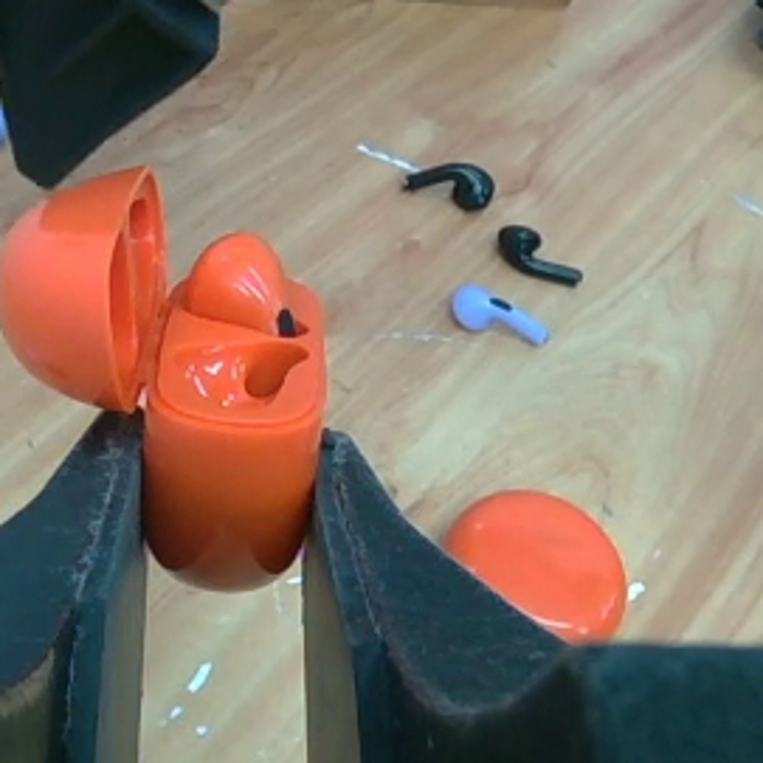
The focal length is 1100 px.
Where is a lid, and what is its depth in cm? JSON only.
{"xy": [83, 263], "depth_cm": 12.0}
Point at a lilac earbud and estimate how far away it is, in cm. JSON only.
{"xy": [477, 311], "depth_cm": 36.4}
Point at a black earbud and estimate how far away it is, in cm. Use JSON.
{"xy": [477, 187], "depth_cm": 40.4}
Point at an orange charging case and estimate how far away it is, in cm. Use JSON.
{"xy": [226, 389], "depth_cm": 12.1}
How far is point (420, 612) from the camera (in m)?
0.083
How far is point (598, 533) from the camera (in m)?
0.295
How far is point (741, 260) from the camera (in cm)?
40.7
